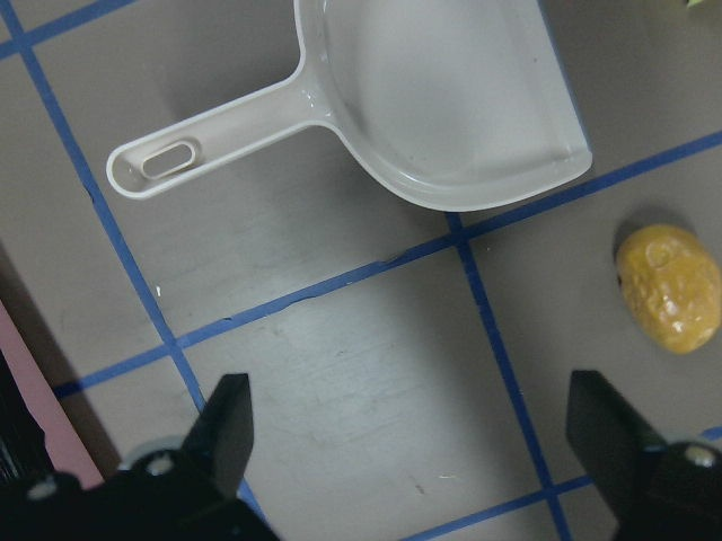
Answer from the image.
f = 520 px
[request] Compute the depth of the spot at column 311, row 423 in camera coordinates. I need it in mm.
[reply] 415 millimeters
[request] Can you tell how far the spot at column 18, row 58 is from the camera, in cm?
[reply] 38.1 centimeters
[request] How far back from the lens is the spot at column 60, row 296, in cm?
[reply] 40.1 centimeters
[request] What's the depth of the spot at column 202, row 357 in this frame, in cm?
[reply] 40.8 centimeters
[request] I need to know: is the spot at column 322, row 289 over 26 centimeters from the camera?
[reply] yes
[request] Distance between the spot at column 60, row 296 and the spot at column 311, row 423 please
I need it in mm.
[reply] 218 millimeters
